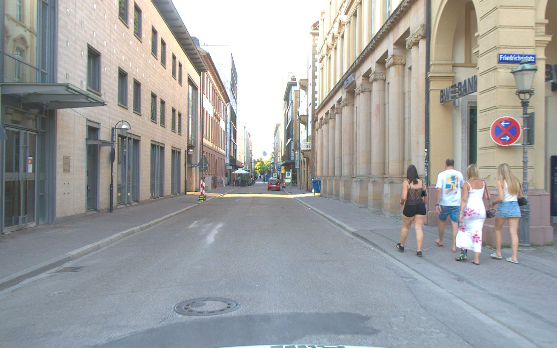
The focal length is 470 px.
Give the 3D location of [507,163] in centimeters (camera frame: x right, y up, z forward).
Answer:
(406, 12, 847)

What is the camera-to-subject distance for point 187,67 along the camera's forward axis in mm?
38716

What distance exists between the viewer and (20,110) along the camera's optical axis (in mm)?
12825

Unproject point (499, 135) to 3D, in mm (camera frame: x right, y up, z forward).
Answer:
(4571, 713, 9899)

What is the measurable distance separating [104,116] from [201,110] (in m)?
29.3

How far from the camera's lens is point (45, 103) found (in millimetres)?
13908

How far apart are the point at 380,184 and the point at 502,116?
10791mm

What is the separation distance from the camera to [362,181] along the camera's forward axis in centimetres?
2343

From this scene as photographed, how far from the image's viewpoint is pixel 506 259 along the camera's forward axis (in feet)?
26.8

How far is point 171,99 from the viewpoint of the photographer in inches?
1265

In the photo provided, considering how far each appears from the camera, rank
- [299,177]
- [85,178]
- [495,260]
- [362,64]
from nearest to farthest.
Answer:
[495,260]
[85,178]
[362,64]
[299,177]

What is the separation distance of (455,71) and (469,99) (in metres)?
1.11

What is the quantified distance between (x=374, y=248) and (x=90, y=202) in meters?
12.6

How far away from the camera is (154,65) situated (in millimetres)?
26973

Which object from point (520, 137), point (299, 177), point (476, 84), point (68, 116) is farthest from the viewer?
point (299, 177)

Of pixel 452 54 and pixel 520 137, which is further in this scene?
pixel 452 54

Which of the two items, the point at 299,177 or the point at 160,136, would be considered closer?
the point at 160,136

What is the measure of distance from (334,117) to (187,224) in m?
21.7

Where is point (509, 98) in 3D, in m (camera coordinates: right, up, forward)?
(4.87, 1.50, 10.09)

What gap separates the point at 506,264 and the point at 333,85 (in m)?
27.8

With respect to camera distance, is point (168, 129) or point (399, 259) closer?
point (399, 259)

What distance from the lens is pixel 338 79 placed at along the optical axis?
1272 inches

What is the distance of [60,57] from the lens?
47.9 feet
